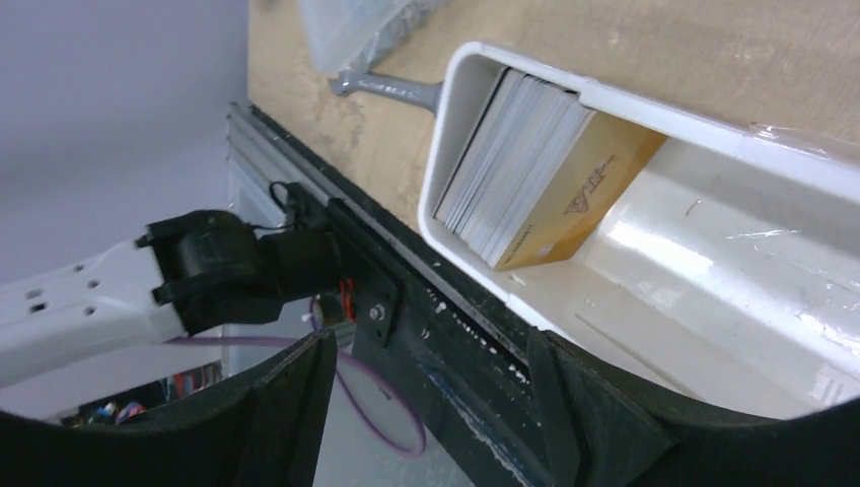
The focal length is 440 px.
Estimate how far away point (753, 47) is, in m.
0.163
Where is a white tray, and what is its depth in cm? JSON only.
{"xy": [648, 106], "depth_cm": 13.4}
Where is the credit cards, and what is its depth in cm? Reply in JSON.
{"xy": [528, 167], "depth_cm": 17.9}
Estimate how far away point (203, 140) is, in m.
0.575
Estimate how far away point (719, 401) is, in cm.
15.9
